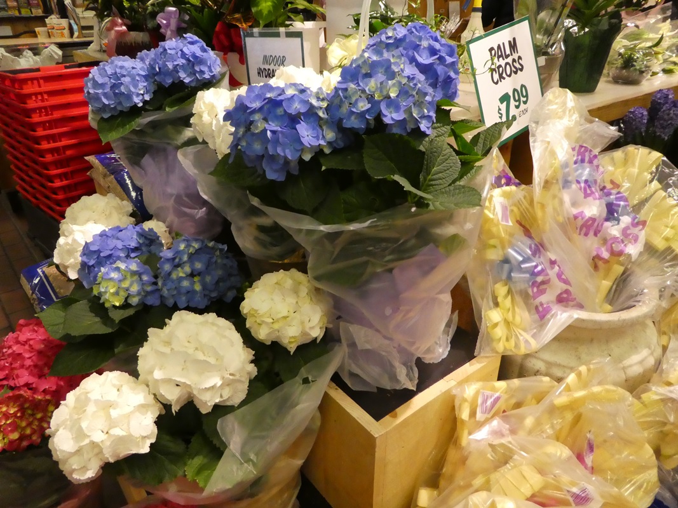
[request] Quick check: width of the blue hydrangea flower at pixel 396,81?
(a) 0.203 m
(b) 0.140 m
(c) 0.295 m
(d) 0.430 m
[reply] (a)
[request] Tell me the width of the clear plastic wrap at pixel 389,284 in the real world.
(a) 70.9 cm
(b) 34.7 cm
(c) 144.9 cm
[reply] (b)
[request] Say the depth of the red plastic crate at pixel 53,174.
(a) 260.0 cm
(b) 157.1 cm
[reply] (b)
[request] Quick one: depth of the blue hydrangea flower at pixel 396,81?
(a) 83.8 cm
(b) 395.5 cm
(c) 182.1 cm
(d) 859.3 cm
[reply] (a)
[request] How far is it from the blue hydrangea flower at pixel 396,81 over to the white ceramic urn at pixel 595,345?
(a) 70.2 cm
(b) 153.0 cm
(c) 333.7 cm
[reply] (a)
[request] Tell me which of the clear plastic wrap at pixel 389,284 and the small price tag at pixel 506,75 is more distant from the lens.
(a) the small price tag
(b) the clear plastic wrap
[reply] (a)
